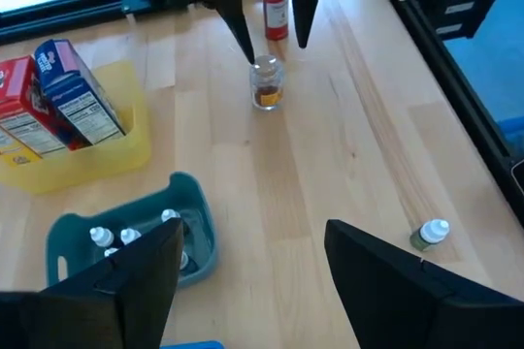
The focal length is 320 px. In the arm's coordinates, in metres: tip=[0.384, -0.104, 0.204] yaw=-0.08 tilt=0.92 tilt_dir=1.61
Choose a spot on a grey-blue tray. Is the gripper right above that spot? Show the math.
Grey-blue tray: at (67, 233)
Spot straight below the gripper: (270, 319)
Error right in the image ≈ -0.193 m
Error up in the image ≈ 0.076 m
Image right, in the arm's axes = (cos(yaw), sin(yaw)) = (cos(-0.08), sin(-0.08)) = (0.997, -0.080)
Image up, in the arm's axes = (-sin(yaw), cos(yaw)) = (0.080, 0.997)
Move = error right · image right + error up · image up = -0.193 · (0.997, -0.080) + 0.076 · (0.080, 0.997) = (-0.186, 0.091) m
Goal = tip + move = (0.384, -0.104) + (-0.186, 0.091) = (0.198, -0.013) m
Distance to move = √((-0.186)² + 0.091²) = 0.207 m
Lined up (within 0.02 m)? 0.207 ≥ 0.02, so no
